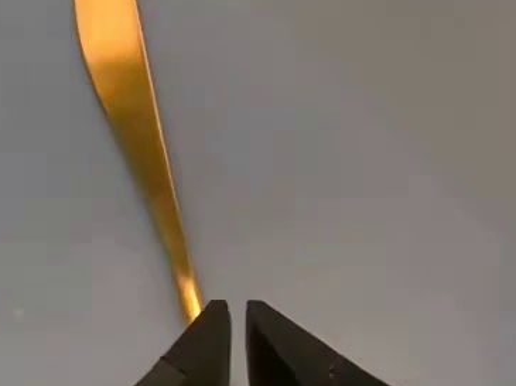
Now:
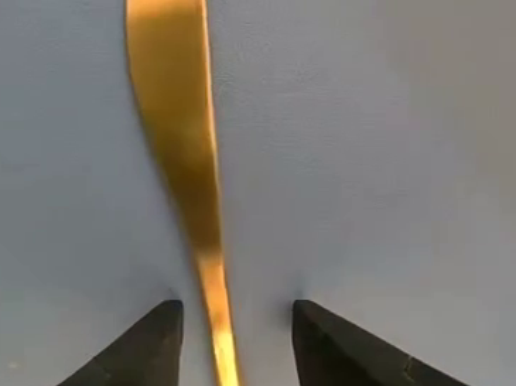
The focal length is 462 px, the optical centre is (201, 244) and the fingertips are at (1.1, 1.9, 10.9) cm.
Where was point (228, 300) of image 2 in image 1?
[186, 245]
